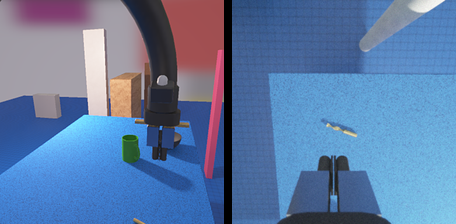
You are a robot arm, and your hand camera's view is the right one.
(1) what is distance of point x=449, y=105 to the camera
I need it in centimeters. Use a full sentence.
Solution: In this image, the depth of point x=449, y=105 is roughly 41.4 cm.
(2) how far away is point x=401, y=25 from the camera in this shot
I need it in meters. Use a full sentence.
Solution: The z-distance from the camera to point x=401, y=25 is 0.546 m.
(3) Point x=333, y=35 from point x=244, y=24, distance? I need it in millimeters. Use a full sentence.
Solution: Point x=244, y=24 lies at a distance from point x=333, y=35 of about 595 mm.
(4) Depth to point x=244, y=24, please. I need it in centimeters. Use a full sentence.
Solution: Point x=244, y=24 is at a depth of 100.0 cm.
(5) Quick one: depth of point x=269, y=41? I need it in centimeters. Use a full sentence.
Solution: In camera coordinates, point x=269, y=41 has a depth of 103.8 cm.
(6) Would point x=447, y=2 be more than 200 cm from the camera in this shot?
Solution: No.
